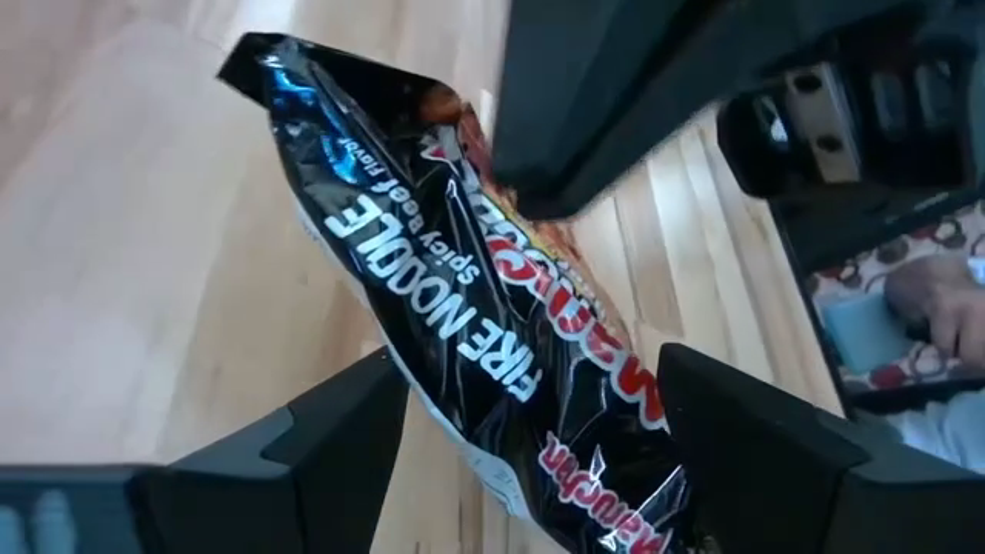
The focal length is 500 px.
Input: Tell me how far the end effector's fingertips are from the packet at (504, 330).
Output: 0.8 in
